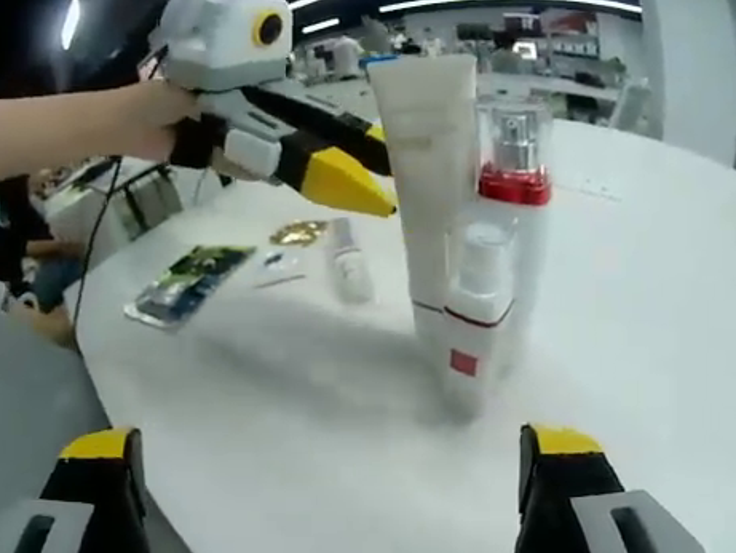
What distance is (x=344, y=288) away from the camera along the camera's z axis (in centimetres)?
31.9

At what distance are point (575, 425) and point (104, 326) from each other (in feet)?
1.577

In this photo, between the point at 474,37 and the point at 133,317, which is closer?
the point at 133,317

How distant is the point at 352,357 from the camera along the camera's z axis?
247 millimetres

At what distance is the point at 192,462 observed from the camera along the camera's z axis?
18.0cm

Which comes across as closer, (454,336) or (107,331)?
(454,336)

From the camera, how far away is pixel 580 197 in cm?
40.8

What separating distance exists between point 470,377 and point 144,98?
27.5 centimetres

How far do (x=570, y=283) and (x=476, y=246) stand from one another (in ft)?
0.669

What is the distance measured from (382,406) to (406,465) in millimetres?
46

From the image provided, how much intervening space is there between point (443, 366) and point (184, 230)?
508 millimetres

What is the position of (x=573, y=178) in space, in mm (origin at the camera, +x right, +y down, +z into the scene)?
(342, -160, 467)

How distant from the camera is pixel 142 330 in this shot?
30.6 centimetres

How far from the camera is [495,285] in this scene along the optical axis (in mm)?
136

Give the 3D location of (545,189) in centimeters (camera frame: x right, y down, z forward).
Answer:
(8.5, -4.1, 14.2)

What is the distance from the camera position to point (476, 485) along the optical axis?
0.154 metres

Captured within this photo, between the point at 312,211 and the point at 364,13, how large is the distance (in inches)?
205.28

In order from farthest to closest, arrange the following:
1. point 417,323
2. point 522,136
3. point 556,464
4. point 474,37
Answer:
point 474,37 → point 417,323 → point 522,136 → point 556,464

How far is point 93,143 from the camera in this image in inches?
7.11

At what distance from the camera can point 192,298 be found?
338mm

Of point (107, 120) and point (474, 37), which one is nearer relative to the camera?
point (107, 120)

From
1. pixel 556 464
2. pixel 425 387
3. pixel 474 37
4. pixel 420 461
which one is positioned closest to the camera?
pixel 556 464

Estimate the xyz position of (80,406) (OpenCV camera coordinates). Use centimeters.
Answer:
(-26.9, 12.5, 21.7)
